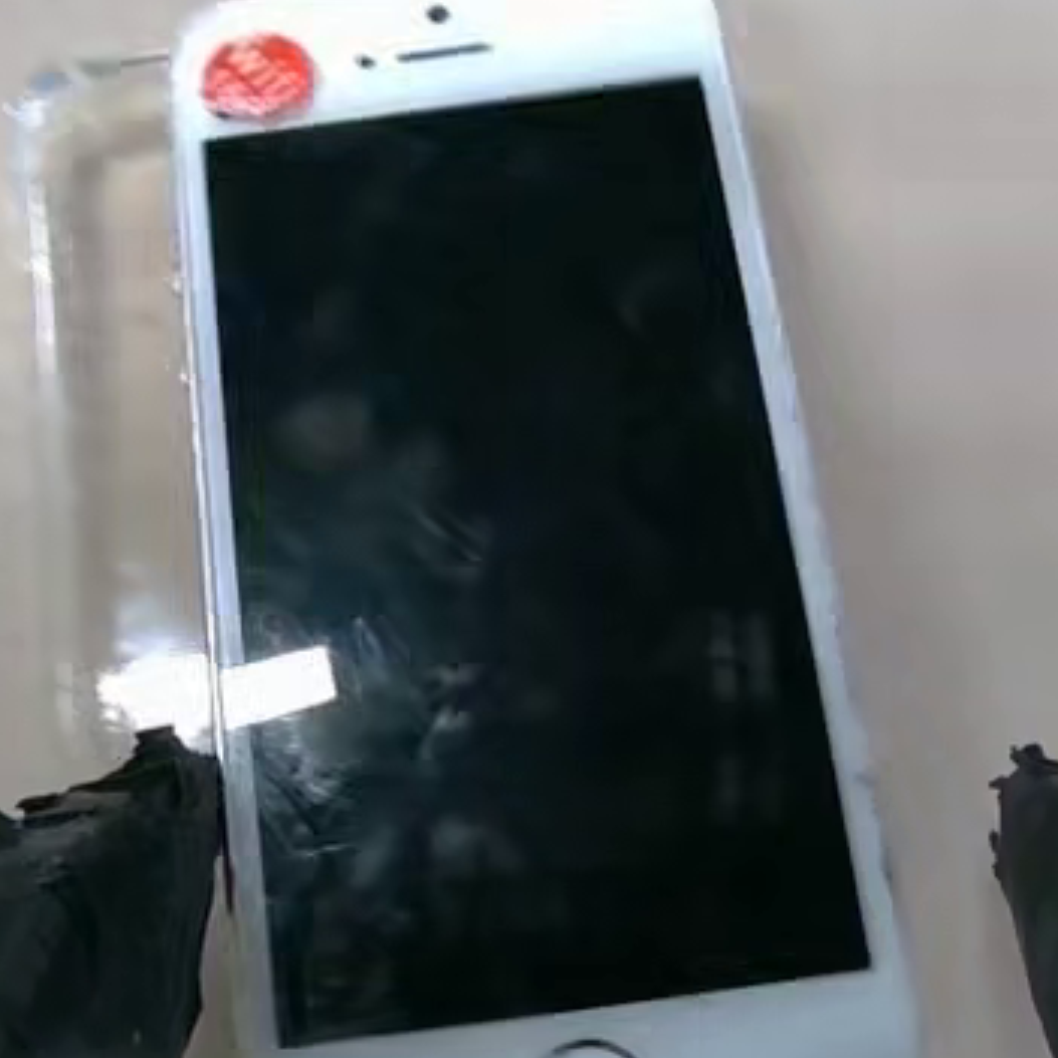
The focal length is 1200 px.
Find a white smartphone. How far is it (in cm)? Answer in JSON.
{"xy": [571, 938], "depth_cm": 9.3}
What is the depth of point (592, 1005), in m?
0.09
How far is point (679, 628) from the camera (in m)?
0.10
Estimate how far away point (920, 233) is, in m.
0.13
